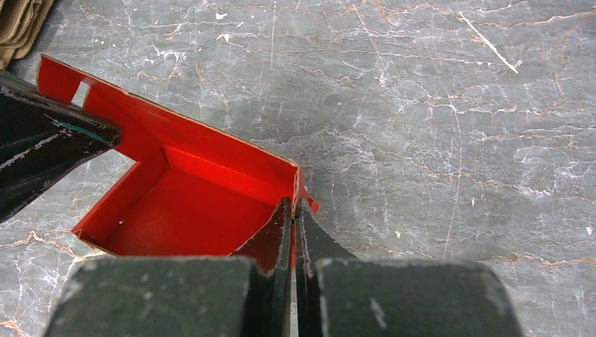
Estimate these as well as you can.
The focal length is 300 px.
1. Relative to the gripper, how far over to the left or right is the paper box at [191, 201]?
0.075 metres left.
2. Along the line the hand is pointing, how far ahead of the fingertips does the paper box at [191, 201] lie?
Approximately 0.040 metres.
